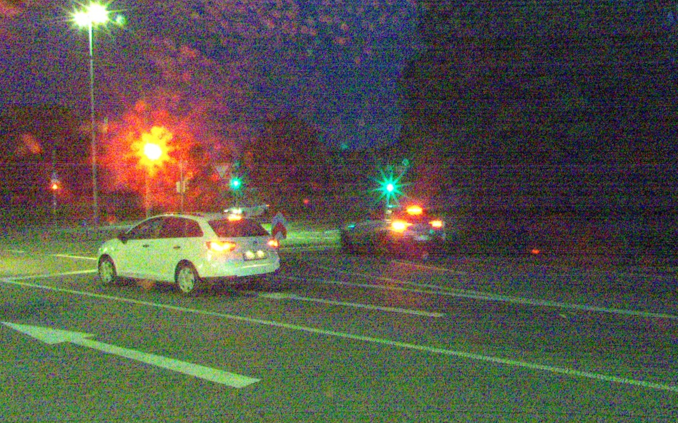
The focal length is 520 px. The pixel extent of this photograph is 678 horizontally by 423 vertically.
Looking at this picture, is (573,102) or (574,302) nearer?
(574,302)

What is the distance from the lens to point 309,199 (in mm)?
66618

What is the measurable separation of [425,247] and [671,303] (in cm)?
775

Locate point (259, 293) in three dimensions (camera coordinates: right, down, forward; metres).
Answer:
(-1.39, 1.42, 9.61)

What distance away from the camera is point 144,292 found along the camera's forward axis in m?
10.0

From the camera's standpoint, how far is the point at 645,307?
7715 mm

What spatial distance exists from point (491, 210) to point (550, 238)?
4.16 meters

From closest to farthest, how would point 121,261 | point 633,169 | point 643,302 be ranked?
1. point 643,302
2. point 121,261
3. point 633,169

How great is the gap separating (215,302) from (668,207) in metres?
14.2

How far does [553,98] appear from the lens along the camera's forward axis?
17237 millimetres

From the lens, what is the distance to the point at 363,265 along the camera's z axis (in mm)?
14105

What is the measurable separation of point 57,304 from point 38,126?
50730 millimetres

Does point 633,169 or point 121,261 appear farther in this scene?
point 633,169

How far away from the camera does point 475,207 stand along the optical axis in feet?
79.7

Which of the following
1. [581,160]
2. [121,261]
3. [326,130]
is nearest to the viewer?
[121,261]

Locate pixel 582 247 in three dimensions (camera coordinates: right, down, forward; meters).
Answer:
(8.36, 1.21, 17.01)

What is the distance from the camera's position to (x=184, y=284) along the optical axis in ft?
31.2

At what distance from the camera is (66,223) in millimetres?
40076

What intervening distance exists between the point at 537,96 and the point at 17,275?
16.5 meters

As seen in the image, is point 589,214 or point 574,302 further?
point 589,214

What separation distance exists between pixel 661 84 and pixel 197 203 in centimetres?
4531

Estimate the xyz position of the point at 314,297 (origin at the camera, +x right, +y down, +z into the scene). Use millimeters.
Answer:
(-386, 1421, 9105)

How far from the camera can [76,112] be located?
58159mm
